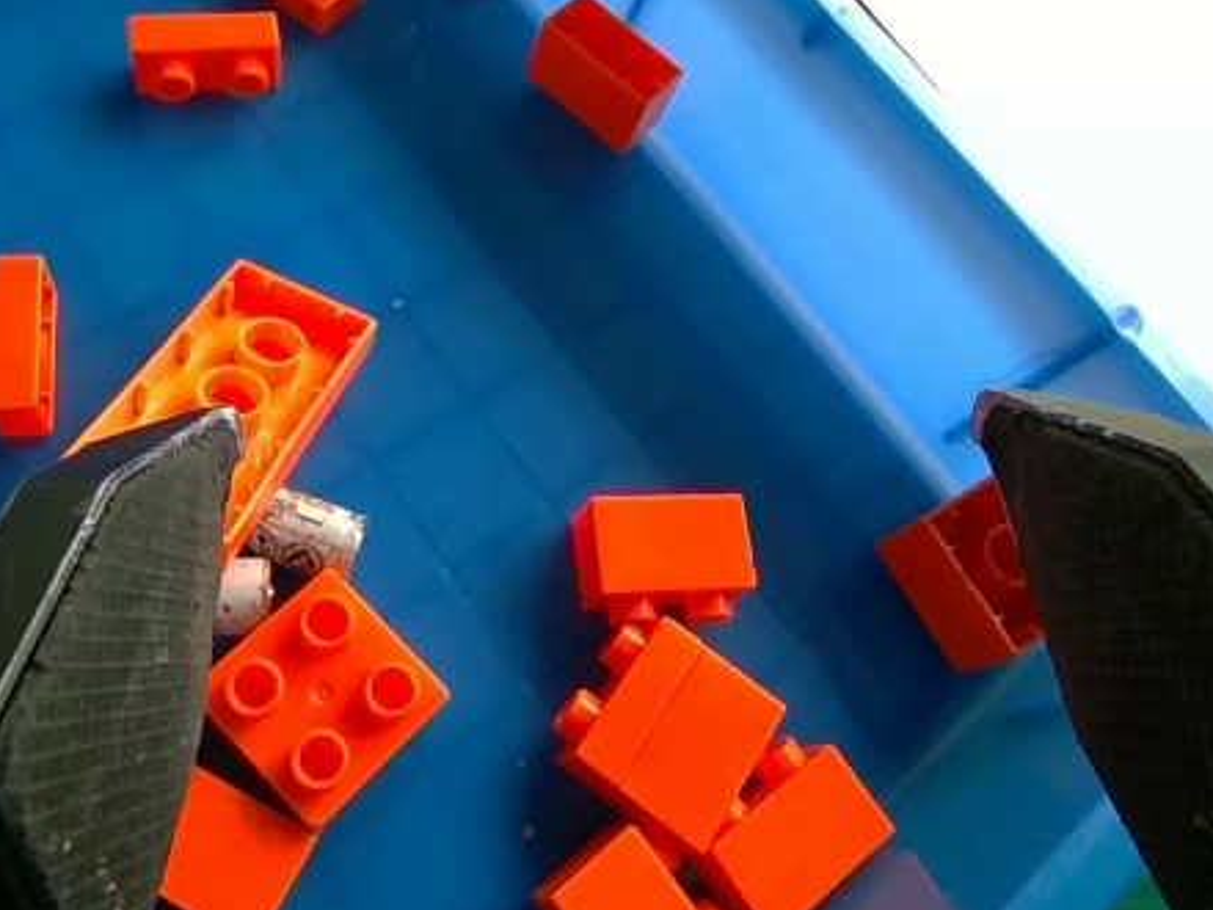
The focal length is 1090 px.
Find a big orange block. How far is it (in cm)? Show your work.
Location: (321, 693)
Opposite edges: (251, 761), (389, 630)
Size in the image = √((389 − 251)² + (761 − 630)²) = 190 px
Real size ≈ 2.8 cm
Depth = focal length × real size / size in the image = 1090 × 2.8 / 190 = 16.1 cm
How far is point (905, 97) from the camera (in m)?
0.197
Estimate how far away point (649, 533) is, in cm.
19.0
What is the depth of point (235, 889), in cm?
15.2
